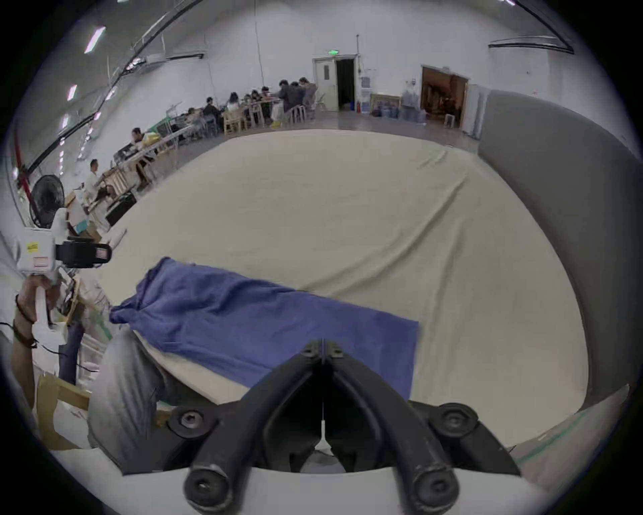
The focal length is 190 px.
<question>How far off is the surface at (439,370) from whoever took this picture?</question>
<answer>21.0cm</answer>
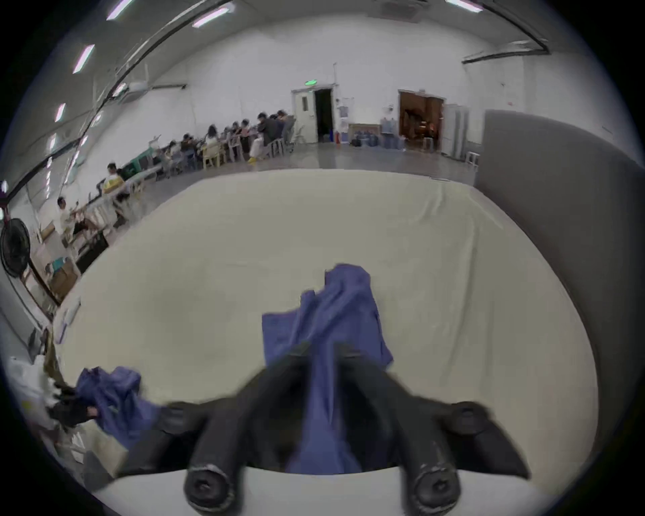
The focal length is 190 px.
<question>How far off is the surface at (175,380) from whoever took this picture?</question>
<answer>21.1cm</answer>
